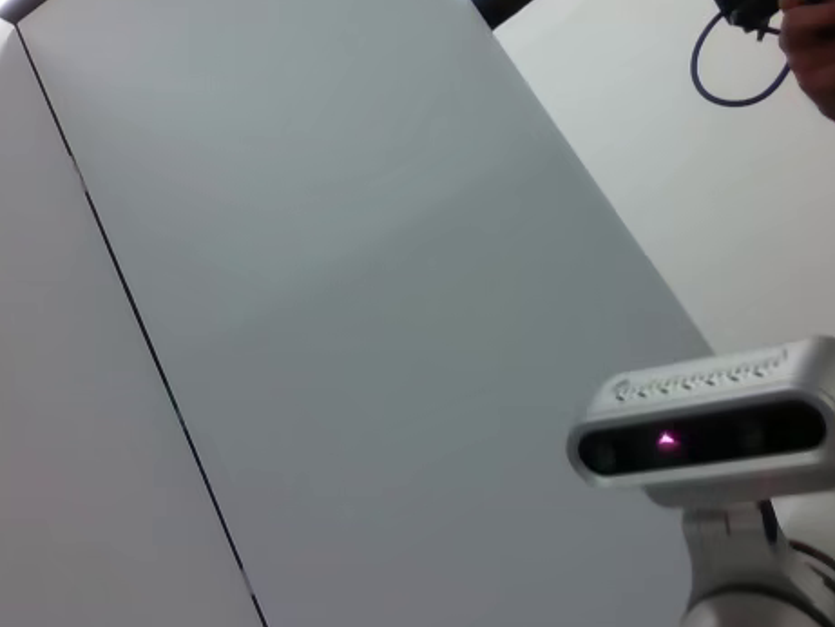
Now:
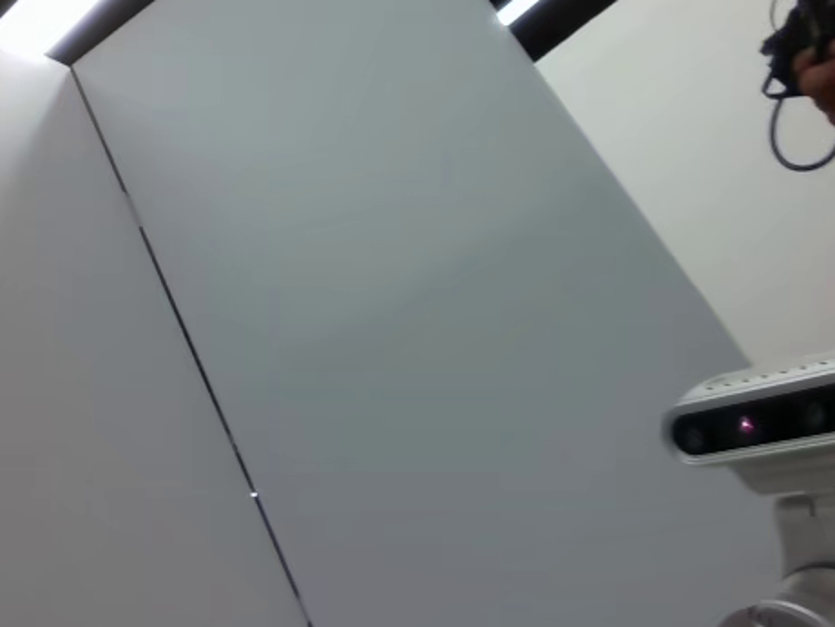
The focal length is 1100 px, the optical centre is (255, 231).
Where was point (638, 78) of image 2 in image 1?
[587, 53]
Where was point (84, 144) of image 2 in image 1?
[29, 107]
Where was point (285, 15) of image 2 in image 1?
out of view
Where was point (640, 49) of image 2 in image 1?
[589, 24]
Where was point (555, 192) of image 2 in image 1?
[509, 165]
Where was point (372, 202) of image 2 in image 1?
[324, 172]
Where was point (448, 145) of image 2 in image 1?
[402, 116]
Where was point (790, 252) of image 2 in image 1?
[731, 228]
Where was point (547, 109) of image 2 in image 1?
[503, 81]
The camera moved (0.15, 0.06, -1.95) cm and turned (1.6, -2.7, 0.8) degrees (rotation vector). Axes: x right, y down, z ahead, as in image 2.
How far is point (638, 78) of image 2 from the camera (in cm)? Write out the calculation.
In image 1: (587, 53)
Lens distortion: small
Without the rotation = (587, 53) rotated by (-1.6, 2.7, -0.8) degrees = (641, 77)
Shift in x = 641 - 638 = 3 px, too small to triangulate
Estimated depth ~ 310.1 cm
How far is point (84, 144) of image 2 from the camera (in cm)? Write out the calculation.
In image 1: (29, 107)
Lens distortion: small
Without the rotation = (29, 107) rotated by (-1.6, 2.7, -0.8) degrees = (82, 142)
Shift in x = 82 - 84 = -2 px, too small to triangulate
Estimated depth ~ 115.6 cm
